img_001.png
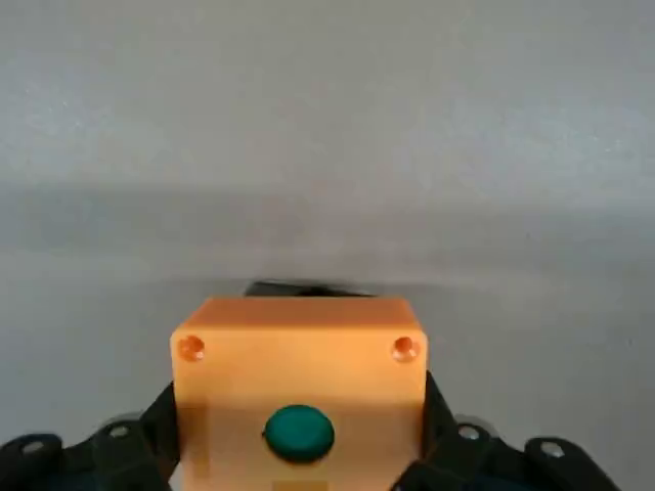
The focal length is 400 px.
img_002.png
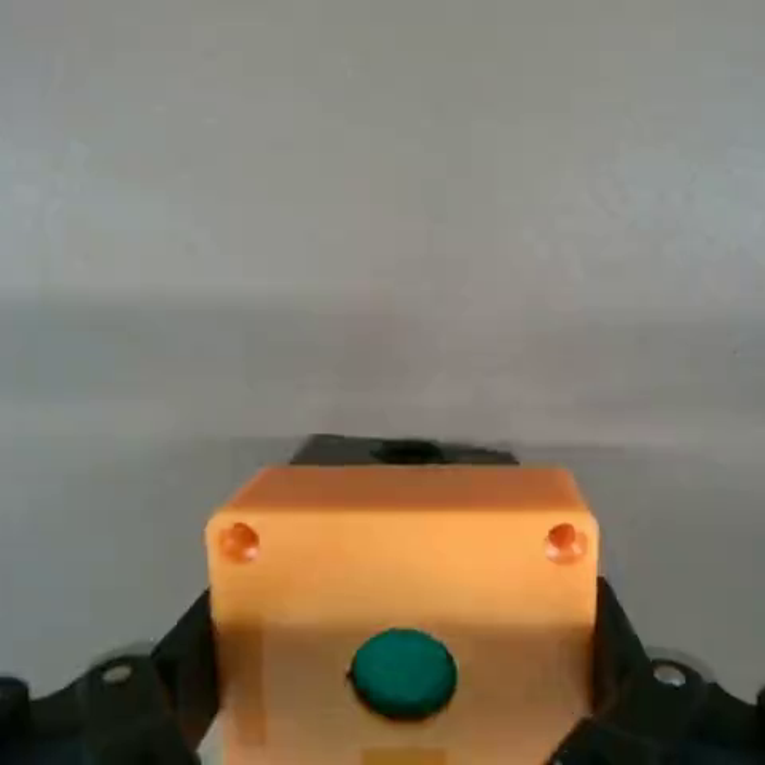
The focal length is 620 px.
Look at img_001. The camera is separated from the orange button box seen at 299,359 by five inches.
